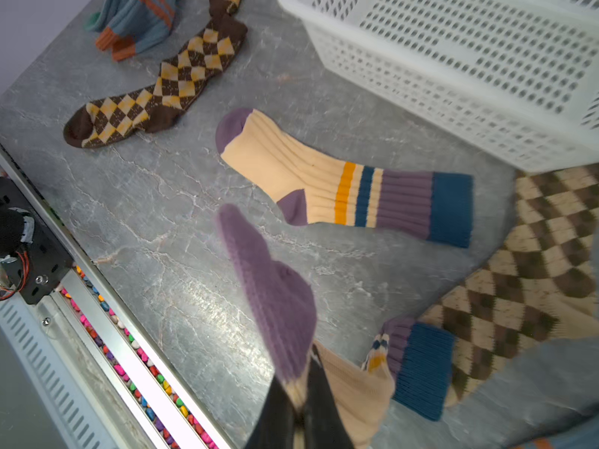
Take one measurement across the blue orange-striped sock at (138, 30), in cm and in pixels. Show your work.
True size ≈ 12.6 cm
Edge pixels: (92, 30), (171, 30)
Size in the image = 171 - 92 = 79 px
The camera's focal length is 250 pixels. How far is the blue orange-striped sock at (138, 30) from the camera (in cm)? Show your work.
Distance = focal length · true size / size in the image = 250 · 12.6 / 79 = 39.9 cm
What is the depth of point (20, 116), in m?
0.417
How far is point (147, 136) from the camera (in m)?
0.364
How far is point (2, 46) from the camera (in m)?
0.415
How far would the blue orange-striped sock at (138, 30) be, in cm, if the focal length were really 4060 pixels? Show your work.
Distance = focal length · true size / size in the image = 4060 · 12.6 / 79 = 647.5 cm
